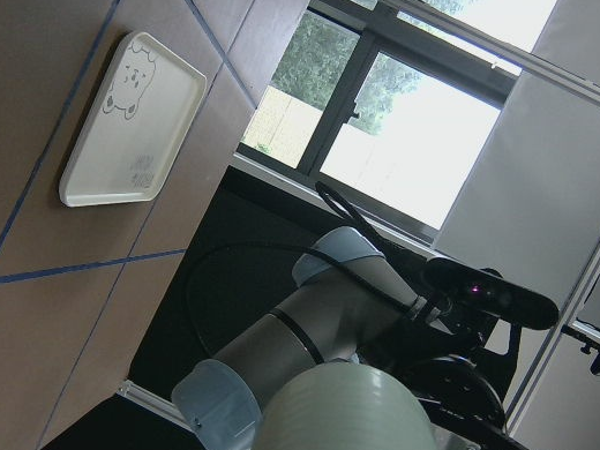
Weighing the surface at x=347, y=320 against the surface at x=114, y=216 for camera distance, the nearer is the surface at x=347, y=320.
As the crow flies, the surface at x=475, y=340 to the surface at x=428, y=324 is 3.8 cm.
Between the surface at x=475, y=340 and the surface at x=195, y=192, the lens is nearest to the surface at x=475, y=340.
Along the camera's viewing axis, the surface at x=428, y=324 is 39.9 cm out.
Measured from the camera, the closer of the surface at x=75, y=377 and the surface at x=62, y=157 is the surface at x=62, y=157.
